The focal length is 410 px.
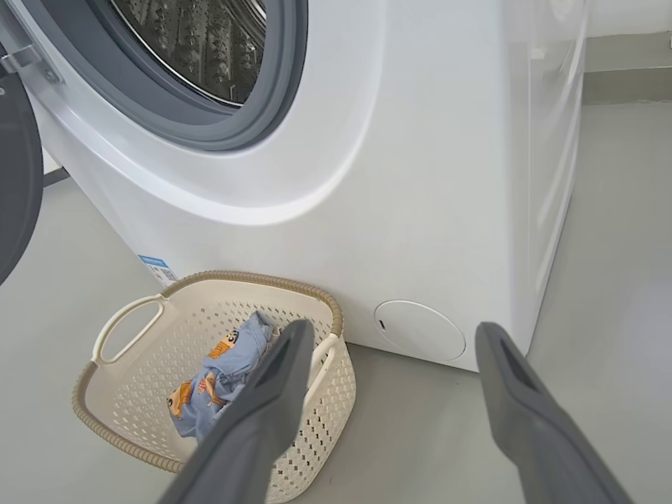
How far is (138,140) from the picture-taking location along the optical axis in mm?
480

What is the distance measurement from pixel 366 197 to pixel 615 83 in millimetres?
755

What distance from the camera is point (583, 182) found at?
0.659 metres

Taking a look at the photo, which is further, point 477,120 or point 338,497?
point 338,497

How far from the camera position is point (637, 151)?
0.675m

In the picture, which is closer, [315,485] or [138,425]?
[315,485]

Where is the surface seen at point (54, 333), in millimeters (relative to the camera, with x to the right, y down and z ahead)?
(-521, 152, 820)

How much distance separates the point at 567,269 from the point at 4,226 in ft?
2.242

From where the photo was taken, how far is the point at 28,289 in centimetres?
98.4

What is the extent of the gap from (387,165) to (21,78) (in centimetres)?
42.3

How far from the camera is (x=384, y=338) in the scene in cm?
48.5

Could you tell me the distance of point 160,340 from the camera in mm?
548

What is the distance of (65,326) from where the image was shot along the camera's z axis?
820 millimetres

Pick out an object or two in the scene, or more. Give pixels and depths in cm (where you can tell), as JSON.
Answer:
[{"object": "perforated steel drum", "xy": [199, 25]}, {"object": "blue-grey gasket", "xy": [266, 124], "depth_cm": 36.7}]

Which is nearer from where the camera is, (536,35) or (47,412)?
(536,35)

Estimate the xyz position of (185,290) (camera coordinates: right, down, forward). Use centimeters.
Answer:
(-19.3, 5.0, 56.3)

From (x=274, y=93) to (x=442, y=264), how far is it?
0.194 meters

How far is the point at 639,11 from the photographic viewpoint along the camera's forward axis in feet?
2.711
